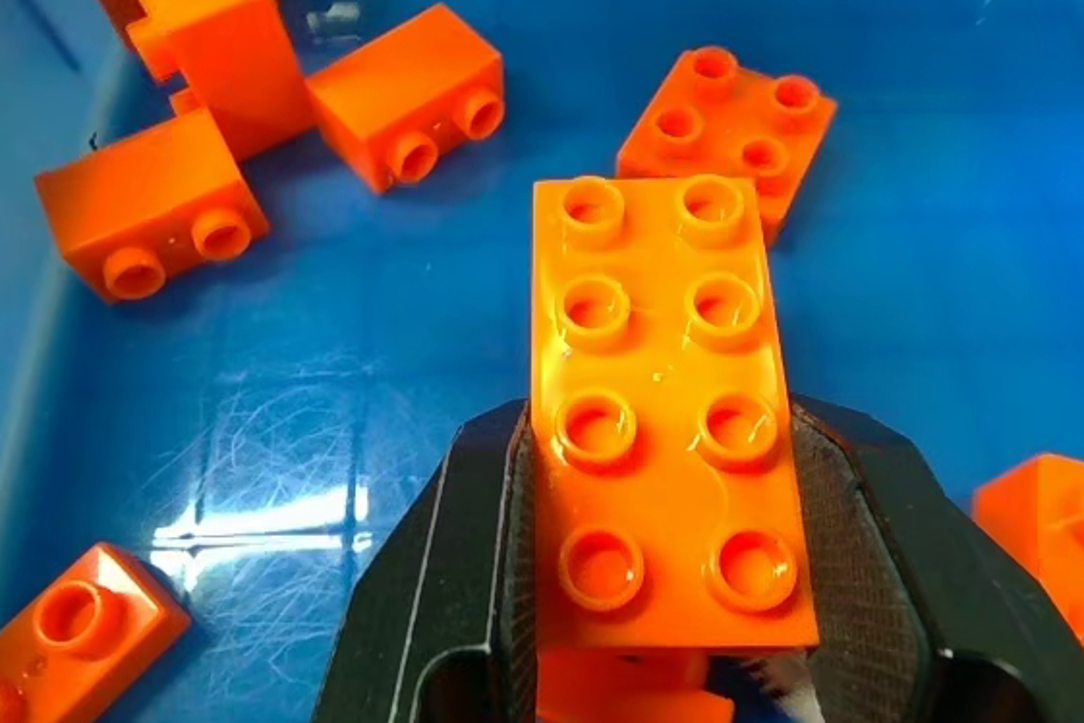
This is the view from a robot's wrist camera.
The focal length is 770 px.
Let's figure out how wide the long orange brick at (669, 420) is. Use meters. roughly 0.032 meters
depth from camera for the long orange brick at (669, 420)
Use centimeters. roughly 9.4 centimeters
